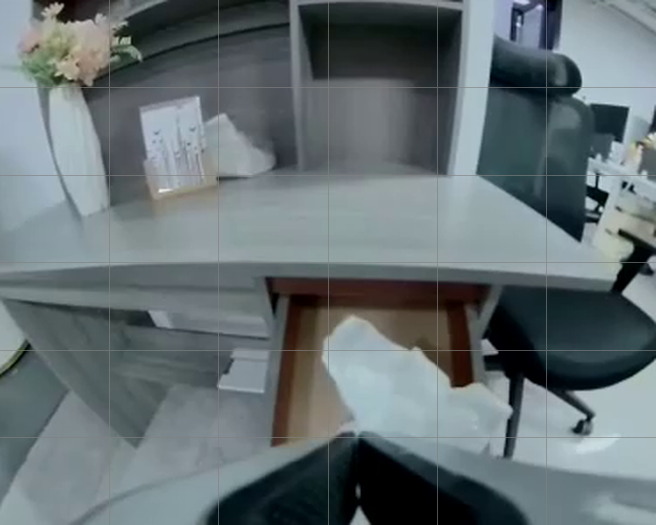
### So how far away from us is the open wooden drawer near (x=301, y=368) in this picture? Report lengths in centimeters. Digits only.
27.1

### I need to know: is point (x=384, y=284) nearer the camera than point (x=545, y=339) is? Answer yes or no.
yes

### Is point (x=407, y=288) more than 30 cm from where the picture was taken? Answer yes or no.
no

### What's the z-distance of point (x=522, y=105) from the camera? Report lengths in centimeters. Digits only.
64.6

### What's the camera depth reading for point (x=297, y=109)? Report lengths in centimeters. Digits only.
40.3

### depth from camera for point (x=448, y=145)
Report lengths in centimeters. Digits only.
41.4

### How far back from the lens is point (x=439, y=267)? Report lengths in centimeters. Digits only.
16.0

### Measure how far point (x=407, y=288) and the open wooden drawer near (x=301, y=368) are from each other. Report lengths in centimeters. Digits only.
14.2

